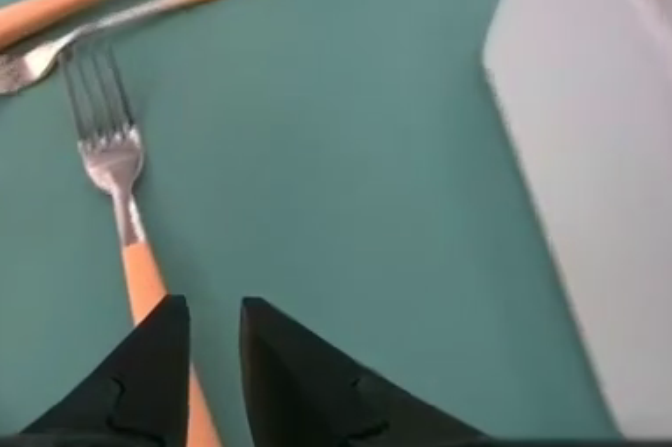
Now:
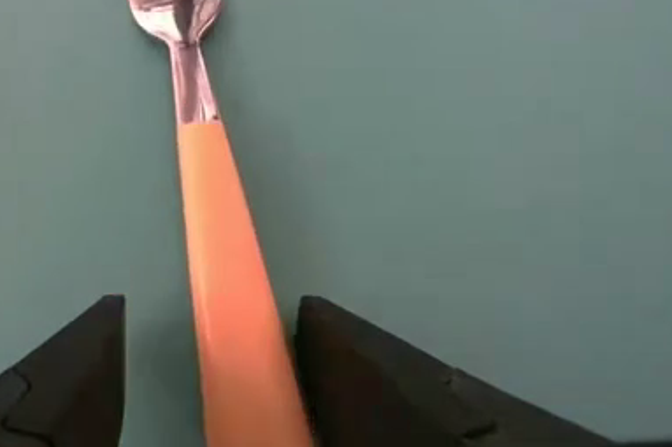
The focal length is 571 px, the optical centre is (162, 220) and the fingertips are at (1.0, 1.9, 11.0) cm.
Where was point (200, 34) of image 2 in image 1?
[132, 184]
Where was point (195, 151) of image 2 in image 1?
[134, 265]
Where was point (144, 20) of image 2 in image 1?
[95, 176]
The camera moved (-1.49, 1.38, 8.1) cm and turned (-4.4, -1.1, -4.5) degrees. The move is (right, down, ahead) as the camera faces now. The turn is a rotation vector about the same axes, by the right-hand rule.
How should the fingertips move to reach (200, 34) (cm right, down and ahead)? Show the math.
Match in image 1: (132, 184)
Lens distortion: small
Without the rotation = (132, 184) rotated by (4.4, 1.1, 4.5) degrees = (147, 138)
Disparity in y = 138 − 34 = 104 px
Pixels from centre = 138 − 220 = -82 px
Depth = (focal length × move down − pixels from centre × move ahead) / disparity = (571 × 1.38 − (-82) × 8.1) / 104 = (787.98 − (-664.2)) / 104 = 1452.18 / 104 = 14.0 cm
Right of the camera = (x − centre x) × depth / focal length = (200 − 162) × 14.0 / 571 = 0.9 cm
Down from the camera = (y − centre y) × depth / focal length = (34 − 220) × 14.0 / 571 = -4.6 cm
From the fingertips = (right, down, depth) − fingertips = (0.9, -4.6, 14.0) − (1.0, 1.9, 11.0) = (-0.1, -6.5, 3.0) cm
Would the fingertips close on that exact spot? no
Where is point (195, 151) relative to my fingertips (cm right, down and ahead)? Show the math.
Match in image 1: (134, 265)
Lens distortion: small
Without the rotation = (134, 265) rotated by (4.4, 1.1, 4.5) degrees = (143, 219)
Disparity in y = 219 − 151 = 68 px
Pixels from centre = 219 − 220 = -1 px
Depth = (focal length × move down − pixels from centre × move ahead) / disparity = (571 × 1.38 − (-1) × 8.1) / 68 = (787.98 − (-8.1)) / 68 = 796.08 / 68 = 11.7 cm
Right of the camera = (x − centre x) × depth / focal length = (195 − 162) × 11.7 / 571 = 0.7 cm
Down from the camera = (y − centre y) × depth / focal length = (151 − 220) × 11.7 / 571 = -1.4 cm
From the fingertips = (right, down, depth) − fingertips = (0.7, -1.4, 11.7) − (1.0, 1.9, 11.0) = (-0.3, -3.3, 0.7) cm
Would the fingertips close on that exact spot? no
